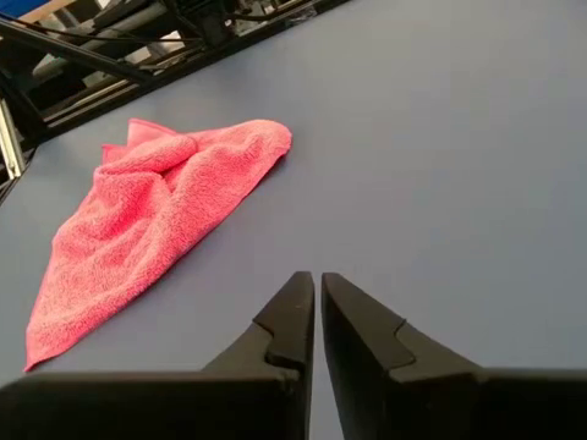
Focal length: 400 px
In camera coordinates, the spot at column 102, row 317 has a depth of 28.4 cm.
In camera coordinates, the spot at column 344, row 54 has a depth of 53.2 cm.
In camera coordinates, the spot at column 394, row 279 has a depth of 22.6 cm.
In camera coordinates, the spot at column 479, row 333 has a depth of 18.7 cm.
